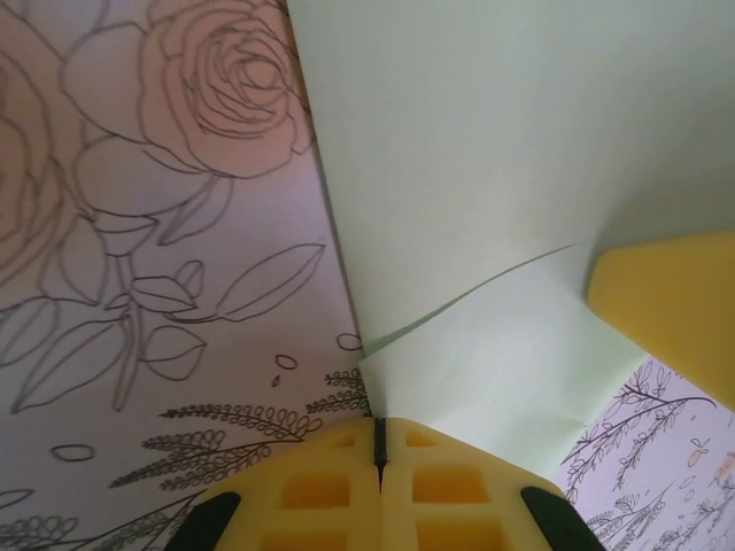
> How would you describe where the paper @ (517, 366) is, relative to the fingers, on all three gripper axes in millimetres?
right: 34; up: 3; forward: 21
